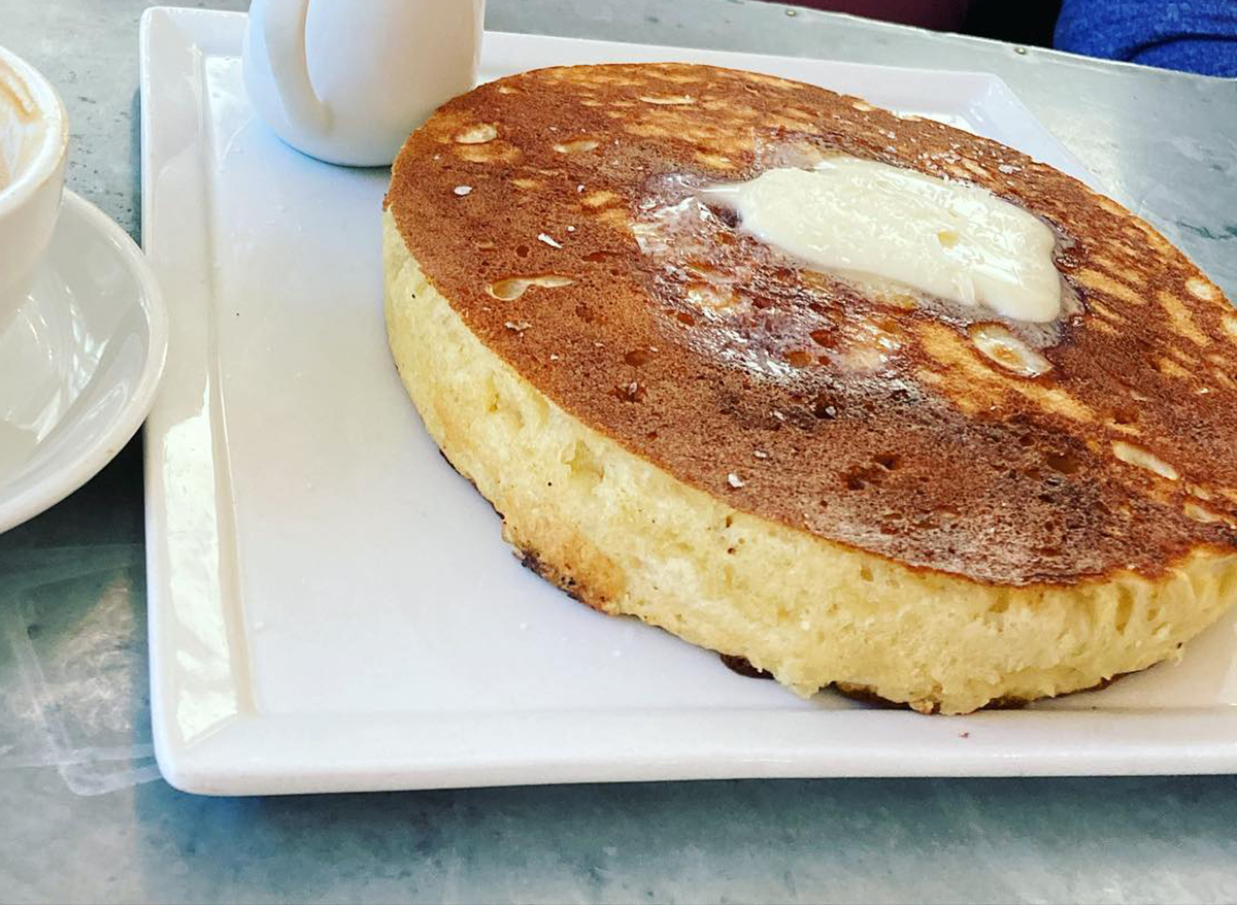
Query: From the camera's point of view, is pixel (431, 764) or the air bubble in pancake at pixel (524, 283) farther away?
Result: air bubble in pancake at pixel (524, 283)
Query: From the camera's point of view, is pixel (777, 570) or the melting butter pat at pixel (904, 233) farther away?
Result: melting butter pat at pixel (904, 233)
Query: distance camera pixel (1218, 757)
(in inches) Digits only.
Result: 11.2
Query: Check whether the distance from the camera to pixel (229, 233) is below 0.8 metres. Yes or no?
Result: Yes.
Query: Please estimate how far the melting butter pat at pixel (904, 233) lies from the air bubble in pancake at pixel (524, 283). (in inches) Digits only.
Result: 2.9
